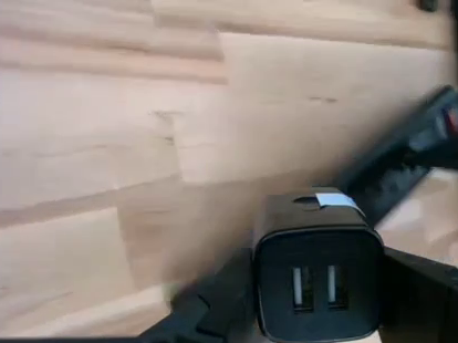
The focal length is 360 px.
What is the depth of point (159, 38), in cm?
18.8
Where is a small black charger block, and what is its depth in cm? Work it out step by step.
Position in the image: (318, 247)
Endpoints: (253, 266), (382, 266)
Size in pixels = 382 - 253 = 129 px
Real size ≈ 3.2 cm
Distance = focal length × real size / size in pixels = 360 × 3.2 / 129 = 8.9 cm
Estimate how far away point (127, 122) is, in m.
0.178
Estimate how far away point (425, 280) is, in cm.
7.1
